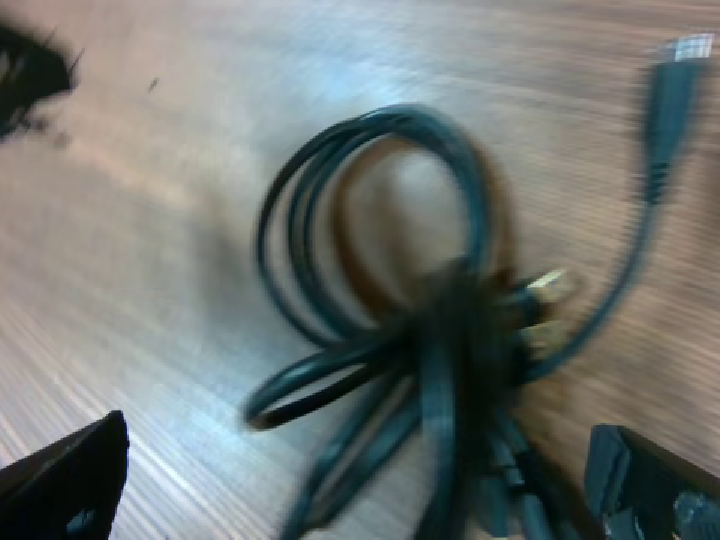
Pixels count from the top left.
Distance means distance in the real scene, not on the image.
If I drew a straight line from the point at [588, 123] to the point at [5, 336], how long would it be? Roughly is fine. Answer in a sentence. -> From the point at [588, 123] to the point at [5, 336] it is 411 millimetres.
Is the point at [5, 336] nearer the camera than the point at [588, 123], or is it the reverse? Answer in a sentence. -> Comparing the point at [5, 336] and the point at [588, 123], the smaller distance from the camera belongs to the point at [588, 123].
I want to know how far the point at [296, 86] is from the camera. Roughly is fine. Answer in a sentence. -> By my estimate, the point at [296, 86] is 248 millimetres from the camera.
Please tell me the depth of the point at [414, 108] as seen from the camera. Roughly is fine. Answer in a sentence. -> The camera sees the point at [414, 108] at a depth of 216 millimetres.
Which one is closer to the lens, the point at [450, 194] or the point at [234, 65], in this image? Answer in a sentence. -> Of the point at [450, 194] and the point at [234, 65], nearest the camera position is the point at [450, 194].
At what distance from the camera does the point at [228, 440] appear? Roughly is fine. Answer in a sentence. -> The z-distance from the camera to the point at [228, 440] is 257 millimetres.
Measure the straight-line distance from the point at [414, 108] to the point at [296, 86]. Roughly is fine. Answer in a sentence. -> A straight line from the point at [414, 108] to the point at [296, 86] would be 69 millimetres long.
